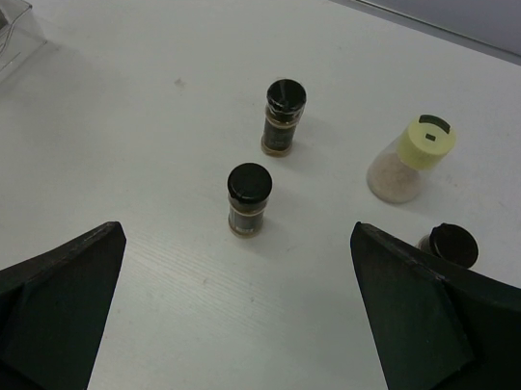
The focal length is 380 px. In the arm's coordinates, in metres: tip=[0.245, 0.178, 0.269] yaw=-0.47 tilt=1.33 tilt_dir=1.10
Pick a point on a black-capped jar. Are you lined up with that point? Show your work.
Black-capped jar: at (250, 180)
Going straight down, the gripper lands at: (235, 317)
Error right in the image ≈ 0.013 m
Error up in the image ≈ 0.104 m
Image right, in the arm's axes = (cos(yaw), sin(yaw)) = (cos(-0.47), sin(-0.47)) = (0.892, -0.453)
Image up, in the arm's axes = (-sin(yaw), cos(yaw)) = (0.453, 0.892)
Move = error right * image right + error up * image up = 0.013 * (0.892, -0.453) + 0.104 * (0.453, 0.892) = (0.059, 0.087) m
Target = tip + move = (0.245, 0.178) + (0.059, 0.087) = (0.304, 0.265) m
Distance to move = sqrt(0.059^2 + 0.087^2) = 0.105 m
Lined up (within 0.02 m)? 0.105 >= 0.02, so no
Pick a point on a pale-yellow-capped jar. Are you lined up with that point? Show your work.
Pale-yellow-capped jar: at (394, 175)
Going straight down, the gripper lands at: (235, 317)
Error right in the image ≈ 0.173 m
Error up in the image ≈ 0.142 m
Image right, in the arm's axes = (cos(yaw), sin(yaw)) = (cos(-0.47), sin(-0.47)) = (0.892, -0.453)
Image up, in the arm's axes = (-sin(yaw), cos(yaw)) = (0.453, 0.892)
Move = error right * image right + error up * image up = 0.173 * (0.892, -0.453) + 0.142 * (0.453, 0.892) = (0.219, 0.048) m
Target = tip + move = (0.245, 0.178) + (0.219, 0.048) = (0.464, 0.226) m
Distance to move = sqrt(0.219^2 + 0.048^2) = 0.224 m
Lined up (within 0.02 m)? 0.224 >= 0.02, so no
